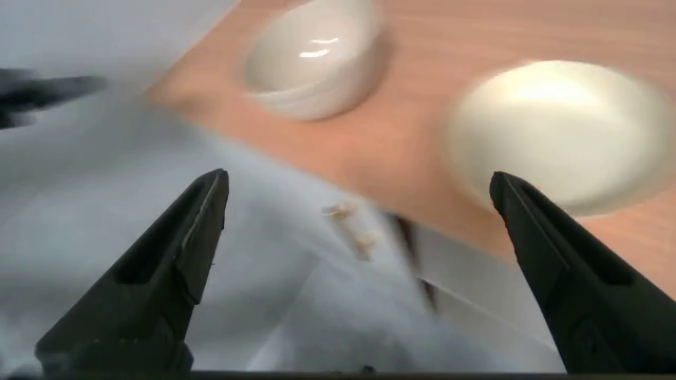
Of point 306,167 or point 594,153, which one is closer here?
point 594,153

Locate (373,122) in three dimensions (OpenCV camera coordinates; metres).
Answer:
(0.037, -0.066, 0.344)

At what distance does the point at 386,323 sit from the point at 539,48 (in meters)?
0.826

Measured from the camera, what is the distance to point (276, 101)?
13.07 inches

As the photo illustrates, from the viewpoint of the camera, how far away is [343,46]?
0.411 meters

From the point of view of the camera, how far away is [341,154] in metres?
0.333

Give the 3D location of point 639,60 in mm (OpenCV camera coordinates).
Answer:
(251, -106, 283)

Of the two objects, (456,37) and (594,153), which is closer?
(594,153)

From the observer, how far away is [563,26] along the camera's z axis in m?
0.335

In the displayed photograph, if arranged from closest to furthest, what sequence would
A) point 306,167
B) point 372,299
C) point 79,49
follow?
point 306,167 < point 79,49 < point 372,299

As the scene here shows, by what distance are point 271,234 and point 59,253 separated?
1.430ft

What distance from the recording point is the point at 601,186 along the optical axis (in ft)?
0.767

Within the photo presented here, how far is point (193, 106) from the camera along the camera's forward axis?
19.05 inches

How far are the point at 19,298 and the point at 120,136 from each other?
0.297 meters

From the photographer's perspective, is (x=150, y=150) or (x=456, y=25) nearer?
(x=456, y=25)

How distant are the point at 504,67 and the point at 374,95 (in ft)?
0.419

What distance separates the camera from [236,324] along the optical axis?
932 millimetres

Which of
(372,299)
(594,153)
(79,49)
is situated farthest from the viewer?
(372,299)

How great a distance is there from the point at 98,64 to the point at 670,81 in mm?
654

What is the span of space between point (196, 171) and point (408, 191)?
0.500 m

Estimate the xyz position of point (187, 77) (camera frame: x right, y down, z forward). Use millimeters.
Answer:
(-234, -176, 543)

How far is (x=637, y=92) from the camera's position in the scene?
25.3 cm

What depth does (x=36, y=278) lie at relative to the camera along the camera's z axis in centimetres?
54.2
